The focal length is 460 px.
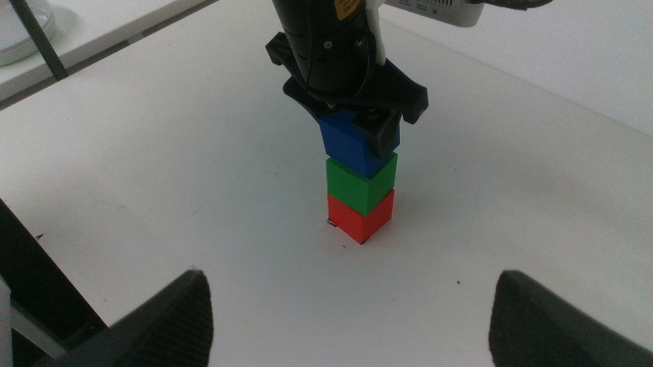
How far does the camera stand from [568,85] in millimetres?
605

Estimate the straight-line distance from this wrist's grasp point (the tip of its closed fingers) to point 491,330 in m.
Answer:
0.04

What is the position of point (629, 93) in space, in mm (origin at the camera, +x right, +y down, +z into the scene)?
(363, -107, 556)

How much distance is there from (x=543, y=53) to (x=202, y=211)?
47.4 cm

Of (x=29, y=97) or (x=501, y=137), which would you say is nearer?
(x=501, y=137)

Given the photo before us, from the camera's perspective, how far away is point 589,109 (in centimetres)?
60.8

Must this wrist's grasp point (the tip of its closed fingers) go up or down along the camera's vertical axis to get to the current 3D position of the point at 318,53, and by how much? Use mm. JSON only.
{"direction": "up", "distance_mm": 114}

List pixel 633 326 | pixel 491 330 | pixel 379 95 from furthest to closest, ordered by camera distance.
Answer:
pixel 633 326 → pixel 379 95 → pixel 491 330

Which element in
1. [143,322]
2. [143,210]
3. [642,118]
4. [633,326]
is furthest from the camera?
[642,118]

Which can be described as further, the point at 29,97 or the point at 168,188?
the point at 29,97

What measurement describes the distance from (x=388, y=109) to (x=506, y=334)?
0.884 feet

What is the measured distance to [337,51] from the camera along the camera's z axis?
0.29 meters

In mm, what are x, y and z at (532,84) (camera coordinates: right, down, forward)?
(284, -136, 643)

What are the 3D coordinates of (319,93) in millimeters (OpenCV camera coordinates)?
(-5, -64, 328)

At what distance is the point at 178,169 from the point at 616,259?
49.6 cm

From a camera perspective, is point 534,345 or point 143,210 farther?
point 143,210

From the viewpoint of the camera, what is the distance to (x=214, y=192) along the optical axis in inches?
21.36

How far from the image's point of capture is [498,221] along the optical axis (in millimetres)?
505

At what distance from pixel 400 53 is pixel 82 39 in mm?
509

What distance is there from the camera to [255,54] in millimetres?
703

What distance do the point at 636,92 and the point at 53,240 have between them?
2.264 feet

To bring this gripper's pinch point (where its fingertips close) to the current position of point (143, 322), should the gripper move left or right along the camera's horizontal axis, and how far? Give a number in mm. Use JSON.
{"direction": "left", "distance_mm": 41}

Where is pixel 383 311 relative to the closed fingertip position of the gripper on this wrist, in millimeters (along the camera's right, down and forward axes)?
(48, 93, 326)

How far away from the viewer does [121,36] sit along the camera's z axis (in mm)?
781

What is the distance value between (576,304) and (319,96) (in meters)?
0.32

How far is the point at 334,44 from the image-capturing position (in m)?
0.29

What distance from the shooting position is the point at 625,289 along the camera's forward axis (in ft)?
1.48
